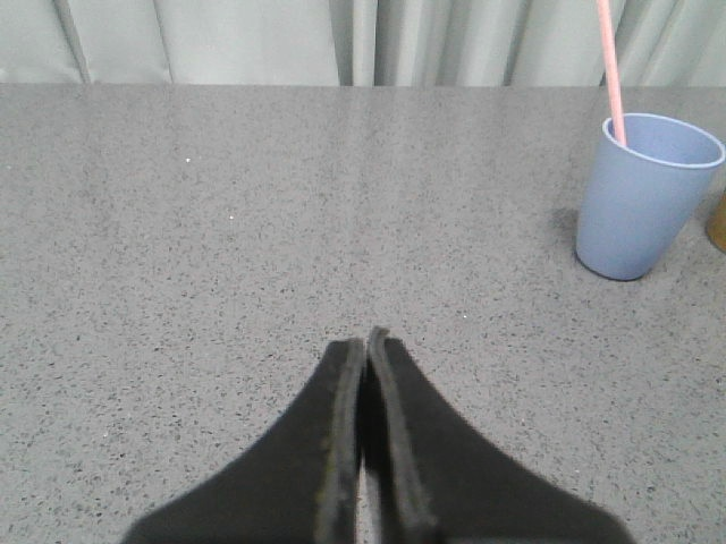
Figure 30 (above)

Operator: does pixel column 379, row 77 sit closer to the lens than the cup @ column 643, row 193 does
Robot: no
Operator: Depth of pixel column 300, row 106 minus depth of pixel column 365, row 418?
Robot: ~52.1 centimeters
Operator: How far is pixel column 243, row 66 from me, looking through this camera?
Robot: ~65.7 centimeters
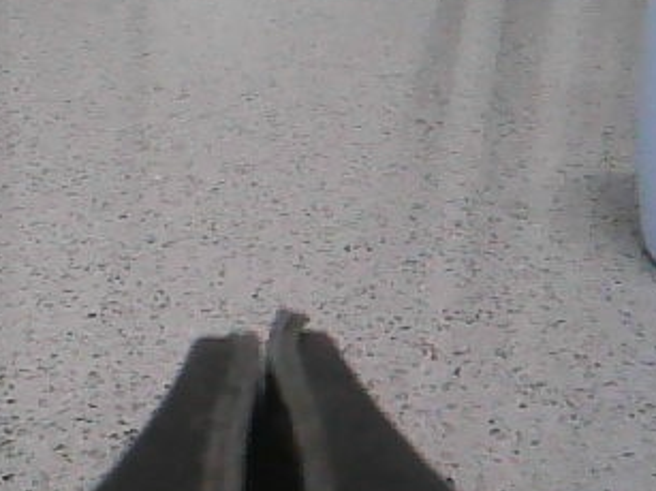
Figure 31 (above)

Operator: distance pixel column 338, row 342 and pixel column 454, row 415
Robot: ~4.2 centimeters
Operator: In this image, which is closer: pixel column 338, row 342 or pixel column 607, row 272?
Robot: pixel column 338, row 342
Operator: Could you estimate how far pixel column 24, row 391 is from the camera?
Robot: ~26.7 centimeters
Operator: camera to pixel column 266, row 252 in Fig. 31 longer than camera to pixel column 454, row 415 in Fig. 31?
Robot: yes
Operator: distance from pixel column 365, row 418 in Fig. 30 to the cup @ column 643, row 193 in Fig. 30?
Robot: ~32.0 centimeters
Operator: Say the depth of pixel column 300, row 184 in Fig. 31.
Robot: ~39.0 centimeters
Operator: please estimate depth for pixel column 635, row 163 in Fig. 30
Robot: ~35.6 centimeters
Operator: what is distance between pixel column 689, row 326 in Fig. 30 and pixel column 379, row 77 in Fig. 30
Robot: ~48.0 centimeters
